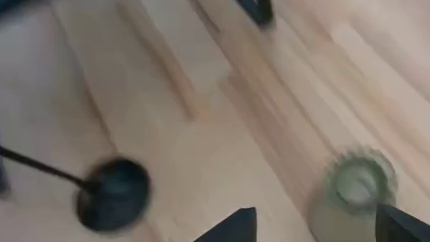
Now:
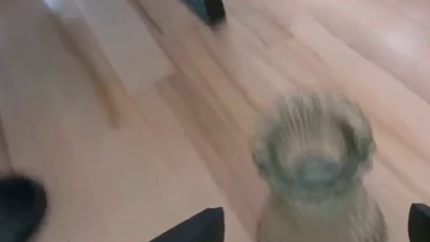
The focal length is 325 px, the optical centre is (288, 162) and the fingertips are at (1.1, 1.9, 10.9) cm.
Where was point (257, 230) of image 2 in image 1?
[306, 212]
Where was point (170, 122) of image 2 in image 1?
[235, 119]
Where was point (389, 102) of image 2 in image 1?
[408, 112]
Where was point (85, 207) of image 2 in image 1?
[179, 185]
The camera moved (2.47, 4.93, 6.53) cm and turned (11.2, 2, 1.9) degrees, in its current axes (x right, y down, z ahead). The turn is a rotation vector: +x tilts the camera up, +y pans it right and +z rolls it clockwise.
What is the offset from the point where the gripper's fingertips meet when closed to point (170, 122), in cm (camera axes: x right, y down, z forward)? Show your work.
Match in image 1: (235, 119)
Lens distortion: small
With the camera's turn undone = (235, 119) rotated by (-11.2, -2, -1.9) degrees = (223, 185)
Parallax in y = 185 − 122 = 63 px
Pixels from centre = 185 − 162 = 23 px
Depth = (focal length × move down − pixels from centre × move ahead) ÷ parallax = (325 × 4.93 − 23 × 6.53) ÷ 63 = (1602.25 − 150.19) ÷ 63 = 1452.06 ÷ 63 = 23.0 cm
Right of the camera = (x − centre x) × depth ÷ focal length = (170 − 288) × 23.0 ÷ 325 = -8.4 cm
Down from the camera = (y − centre y) × depth ÷ focal length = (122 − 162) × 23.0 ÷ 325 = -2.8 cm
Offset = (right, down, depth) − fingertips = (-8.4, -2.8, 23.0) − (1.1, 1.9, 10.9) = (-9.5, -4.7, 12.1) cm
Would closing now pinch that exact spot? no
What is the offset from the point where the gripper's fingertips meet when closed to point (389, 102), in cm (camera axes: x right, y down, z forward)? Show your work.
Match in image 1: (408, 112)
Lens distortion: small
With the camera's turn undone = (408, 112) rotated by (-11.2, -2, -1.9) degrees = (393, 172)
Parallax in y = 172 − 102 = 70 px
Pixels from centre = 172 − 162 = 10 px
Depth = (focal length × move down − pixels from centre × move ahead) ÷ parallax = (325 × 4.93 − 10 × 6.53) ÷ 70 = (1602.25 − 65.3) ÷ 70 = 1536.95 ÷ 70 = 22.0 cm
Right of the camera = (x − centre x) × depth ÷ focal length = (389 − 288) × 22.0 ÷ 325 = 6.8 cm
Down from the camera = (y − centre y) × depth ÷ focal length = (102 − 162) × 22.0 ÷ 325 = -4.1 cm
Offset = (right, down, depth) − fingertips = (6.8, -4.1, 22.0) − (1.1, 1.9, 10.9) = (5.7, -6.0, 11.1) cm
Would closing now pinch that exact spot? no
